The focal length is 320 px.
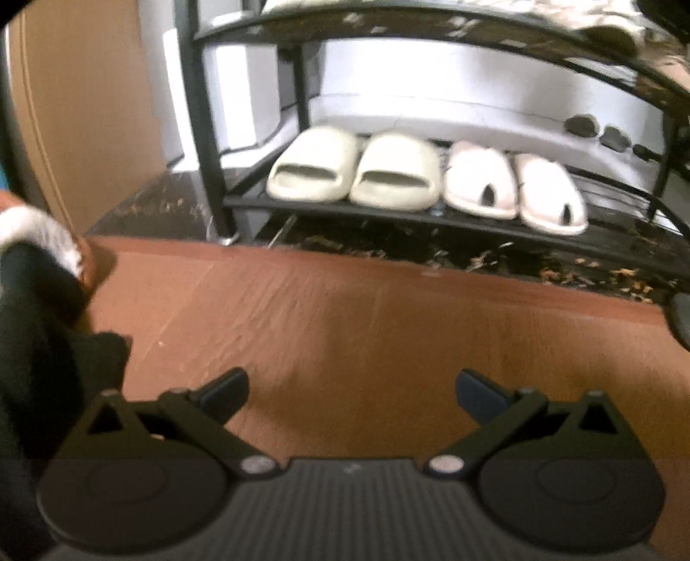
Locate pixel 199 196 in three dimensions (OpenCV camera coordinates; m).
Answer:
(-0.260, -0.168, 0.491)

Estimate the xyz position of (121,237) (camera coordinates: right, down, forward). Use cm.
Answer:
(-36.8, -9.1, 41.2)

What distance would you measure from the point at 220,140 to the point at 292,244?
48.4 cm

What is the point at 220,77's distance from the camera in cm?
54.2

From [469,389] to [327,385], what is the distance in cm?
12.5

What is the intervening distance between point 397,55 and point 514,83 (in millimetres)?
582

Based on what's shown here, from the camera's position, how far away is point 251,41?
291mm

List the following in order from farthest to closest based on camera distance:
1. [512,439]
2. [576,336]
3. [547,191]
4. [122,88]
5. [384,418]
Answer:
1. [122,88]
2. [547,191]
3. [576,336]
4. [384,418]
5. [512,439]

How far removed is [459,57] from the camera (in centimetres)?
114.2

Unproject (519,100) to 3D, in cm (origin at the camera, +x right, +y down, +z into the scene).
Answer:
(81.8, -94.5, 119.1)

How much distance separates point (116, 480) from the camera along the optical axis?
4.3cm

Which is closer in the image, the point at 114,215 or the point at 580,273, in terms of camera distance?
the point at 580,273

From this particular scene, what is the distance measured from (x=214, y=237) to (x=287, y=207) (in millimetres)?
128

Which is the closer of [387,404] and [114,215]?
[387,404]

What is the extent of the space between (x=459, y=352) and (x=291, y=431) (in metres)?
0.142

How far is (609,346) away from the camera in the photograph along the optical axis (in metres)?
0.232

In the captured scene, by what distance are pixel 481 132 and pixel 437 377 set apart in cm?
86.6

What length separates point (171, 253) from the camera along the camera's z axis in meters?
0.363

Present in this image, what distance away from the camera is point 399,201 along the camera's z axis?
34.0 cm

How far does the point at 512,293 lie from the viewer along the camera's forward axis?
293 millimetres

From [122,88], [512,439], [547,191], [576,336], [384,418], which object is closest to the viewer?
[512,439]

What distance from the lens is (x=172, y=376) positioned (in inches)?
8.99

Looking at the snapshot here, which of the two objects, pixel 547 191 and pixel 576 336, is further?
pixel 547 191
